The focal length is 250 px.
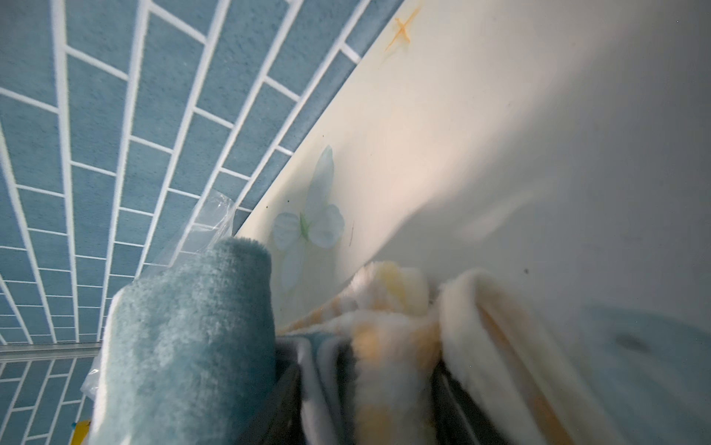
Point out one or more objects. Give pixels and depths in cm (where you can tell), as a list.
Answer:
- checked blanket (384, 327)
- blue blanket (193, 327): 10.7 cm

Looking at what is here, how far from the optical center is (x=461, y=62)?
0.126 metres

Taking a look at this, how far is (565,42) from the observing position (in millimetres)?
92

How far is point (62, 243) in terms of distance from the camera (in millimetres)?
355

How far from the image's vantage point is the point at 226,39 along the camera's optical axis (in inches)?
7.69

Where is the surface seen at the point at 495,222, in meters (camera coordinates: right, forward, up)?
(0.053, 0.095, 0.002)

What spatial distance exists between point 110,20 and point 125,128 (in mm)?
92

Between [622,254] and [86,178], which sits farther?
[86,178]

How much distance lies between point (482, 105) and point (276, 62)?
0.183 metres

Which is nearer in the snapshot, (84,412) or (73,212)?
(73,212)

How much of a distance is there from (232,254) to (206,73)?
0.572ft

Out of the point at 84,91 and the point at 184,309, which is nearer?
the point at 184,309

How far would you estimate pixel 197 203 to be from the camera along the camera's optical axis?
1.101 ft

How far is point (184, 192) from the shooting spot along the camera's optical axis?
0.315m

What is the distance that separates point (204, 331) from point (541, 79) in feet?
0.536

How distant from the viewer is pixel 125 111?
0.736 ft

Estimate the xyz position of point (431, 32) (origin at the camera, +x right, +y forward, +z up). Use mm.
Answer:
(43, 147, 108)

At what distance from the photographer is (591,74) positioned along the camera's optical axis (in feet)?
0.275
